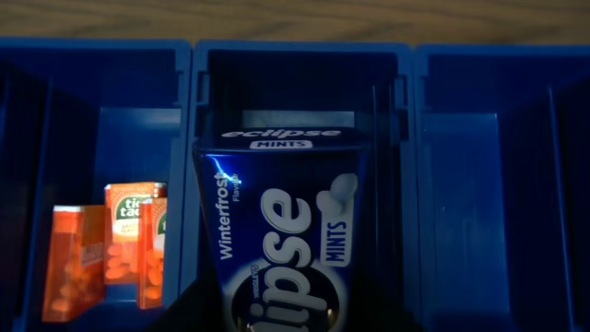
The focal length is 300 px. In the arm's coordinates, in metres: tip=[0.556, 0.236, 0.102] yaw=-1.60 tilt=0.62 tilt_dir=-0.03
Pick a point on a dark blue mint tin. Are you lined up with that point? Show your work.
Dark blue mint tin: pixel (281, 175)
Spot straight below the gripper: (294, 261)
Error right in the picture ~ -0.004 m
Error up in the picture ~ 0.025 m
Picture right, in the arm's axes = (cos(yaw), sin(yaw)) = (cos(-1.60), sin(-1.60)) = (-0.029, -1.000)
Picture up, in the arm's axes = (-sin(yaw), cos(yaw)) = (1.000, -0.029)
Move = error right * picture right + error up * picture up = -0.004 * (-0.029, -1.000) + 0.025 * (1.000, -0.029) = (0.025, 0.003) m
Goal = tip + move = (0.556, 0.236) + (0.025, 0.003) = (0.581, 0.239) m
Length of the move = sqrt(0.025**2 + 0.003**2) = 0.025 m
Lined up (within 0.02 m)? 0.025 >= 0.02, so no
